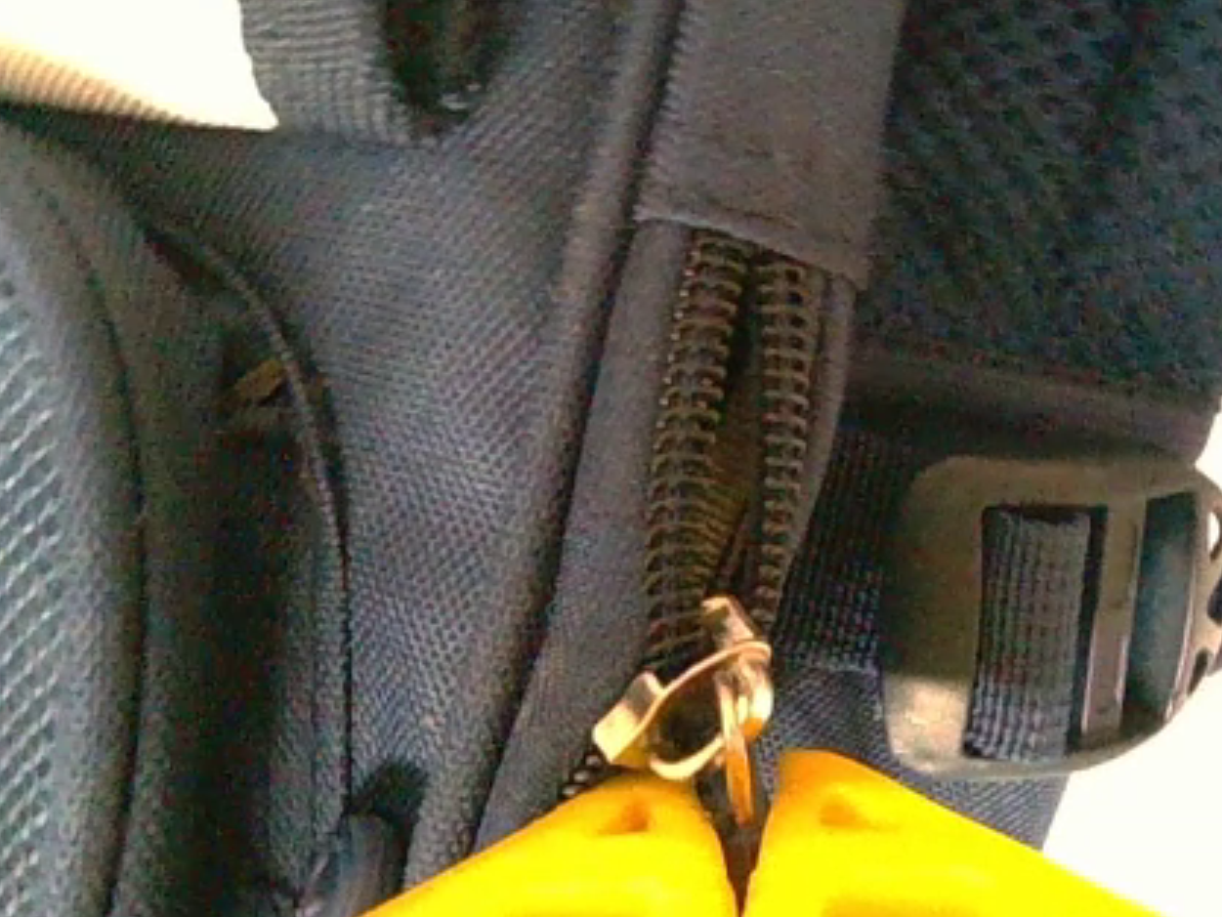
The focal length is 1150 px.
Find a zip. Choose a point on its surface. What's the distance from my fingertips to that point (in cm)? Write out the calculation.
Where the fingertips would meet: pixel (738, 818), depth: about 9.3 cm
Zip: pixel (731, 435), depth: about 8.0 cm
Ahead = object depth - fingertip depth = 8.0 - 9.3 = -1.3 cm
Right of the fingertips: about -0.1 cm
Down from the fingertips: about -3.2 cm
Total distance = sqrt(ahead^2 + right^2 + down^2) = sqrt((-1.3)^2 + (-0.1)^2 + (-3.2)^2) = 3.5 cm
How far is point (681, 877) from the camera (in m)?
0.071
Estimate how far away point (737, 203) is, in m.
0.077
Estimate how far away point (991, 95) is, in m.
0.100
